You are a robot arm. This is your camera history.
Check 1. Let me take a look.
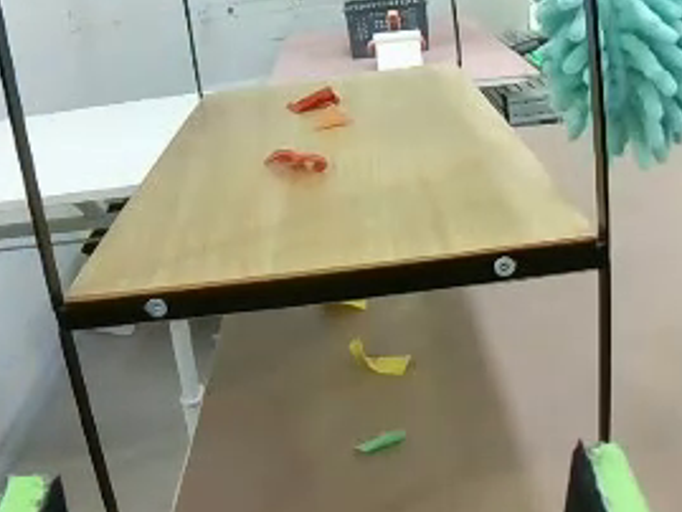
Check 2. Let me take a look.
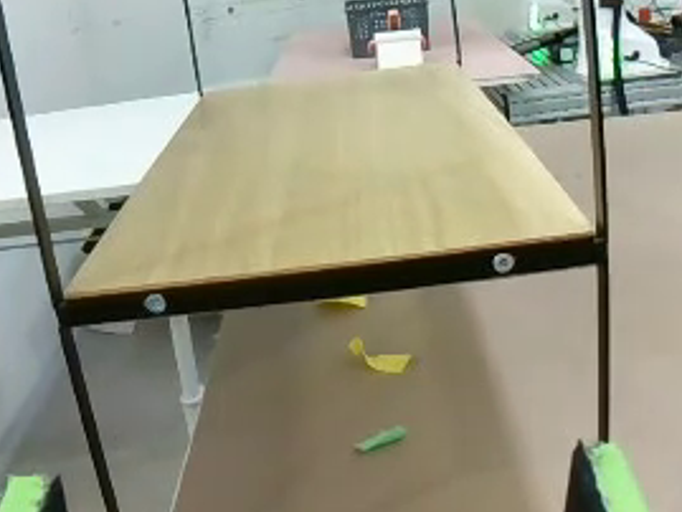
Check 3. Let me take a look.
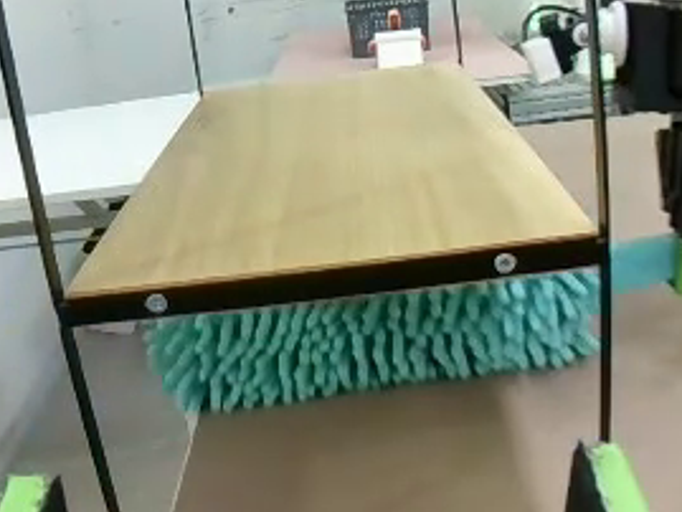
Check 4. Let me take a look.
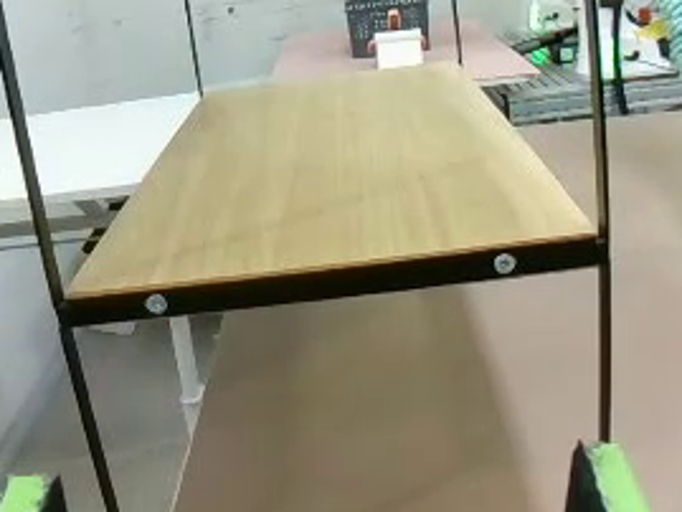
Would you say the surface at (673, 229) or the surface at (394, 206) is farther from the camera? the surface at (673, 229)
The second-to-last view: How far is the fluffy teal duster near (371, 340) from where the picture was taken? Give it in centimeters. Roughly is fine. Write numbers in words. fifty-seven centimetres
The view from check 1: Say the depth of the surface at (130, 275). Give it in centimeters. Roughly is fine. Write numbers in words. thirty-four centimetres
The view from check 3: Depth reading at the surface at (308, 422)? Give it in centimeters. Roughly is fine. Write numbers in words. fifty-four centimetres
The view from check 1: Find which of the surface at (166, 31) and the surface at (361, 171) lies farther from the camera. the surface at (166, 31)
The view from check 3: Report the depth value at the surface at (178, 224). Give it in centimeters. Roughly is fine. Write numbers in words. thirty-nine centimetres
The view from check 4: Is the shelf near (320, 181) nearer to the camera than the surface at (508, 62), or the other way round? the shelf near (320, 181)
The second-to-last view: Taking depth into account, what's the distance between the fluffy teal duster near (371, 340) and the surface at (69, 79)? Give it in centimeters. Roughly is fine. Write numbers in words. two hundred ninety-three centimetres
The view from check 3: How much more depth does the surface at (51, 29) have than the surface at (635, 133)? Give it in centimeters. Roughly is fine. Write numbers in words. two hundred five centimetres
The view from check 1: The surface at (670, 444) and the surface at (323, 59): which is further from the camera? the surface at (323, 59)
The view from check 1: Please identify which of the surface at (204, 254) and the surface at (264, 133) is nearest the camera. the surface at (204, 254)
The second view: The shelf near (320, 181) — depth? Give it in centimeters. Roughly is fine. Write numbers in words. forty-three centimetres
